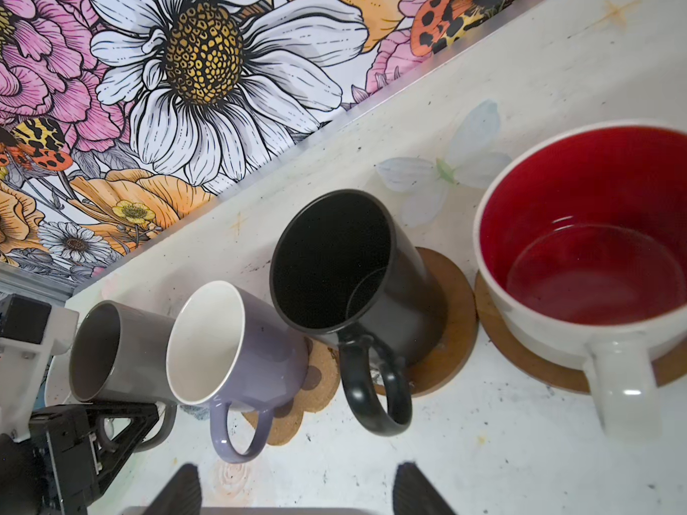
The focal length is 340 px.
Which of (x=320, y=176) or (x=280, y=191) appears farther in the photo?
(x=280, y=191)

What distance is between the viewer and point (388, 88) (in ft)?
1.316

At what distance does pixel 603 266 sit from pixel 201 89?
15.60 inches

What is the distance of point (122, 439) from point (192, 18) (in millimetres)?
370

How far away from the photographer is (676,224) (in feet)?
0.586

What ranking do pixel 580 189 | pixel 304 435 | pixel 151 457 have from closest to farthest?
pixel 580 189
pixel 304 435
pixel 151 457

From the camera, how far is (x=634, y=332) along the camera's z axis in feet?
0.416

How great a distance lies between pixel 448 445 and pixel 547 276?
0.372 ft

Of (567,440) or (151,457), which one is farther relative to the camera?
(151,457)

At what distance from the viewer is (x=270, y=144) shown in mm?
457

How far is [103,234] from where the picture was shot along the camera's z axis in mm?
559

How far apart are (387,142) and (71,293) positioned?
0.769m

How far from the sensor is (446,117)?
0.329 m

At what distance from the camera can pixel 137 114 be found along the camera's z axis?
0.392 metres

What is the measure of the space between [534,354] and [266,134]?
375 mm

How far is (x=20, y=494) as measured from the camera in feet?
0.547

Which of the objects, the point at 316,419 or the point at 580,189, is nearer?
the point at 580,189

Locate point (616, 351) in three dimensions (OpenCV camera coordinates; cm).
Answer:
(9.6, 3.3, 13.4)

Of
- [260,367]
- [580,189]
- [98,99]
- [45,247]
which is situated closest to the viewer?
[580,189]

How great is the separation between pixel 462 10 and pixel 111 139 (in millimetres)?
424

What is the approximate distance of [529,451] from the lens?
199 millimetres

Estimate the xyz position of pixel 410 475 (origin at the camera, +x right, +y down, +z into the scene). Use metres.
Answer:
(0.016, 0.052, 0.084)

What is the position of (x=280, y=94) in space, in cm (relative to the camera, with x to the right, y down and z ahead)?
(-7.7, -17.6, 40.3)
